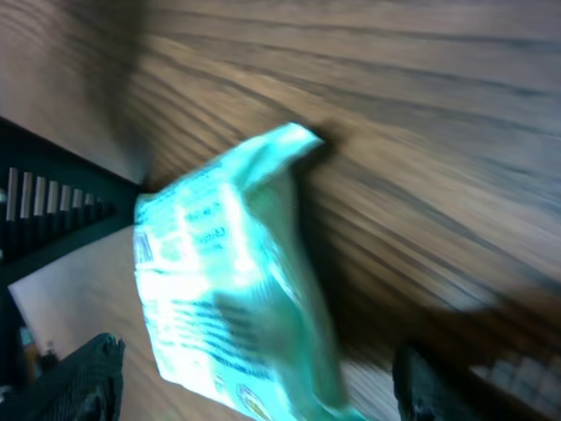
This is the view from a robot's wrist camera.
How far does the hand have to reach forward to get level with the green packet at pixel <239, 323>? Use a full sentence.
Along the tool axis, the green packet at pixel <239, 323> sits beyond the tool tip by 1.2 centimetres.

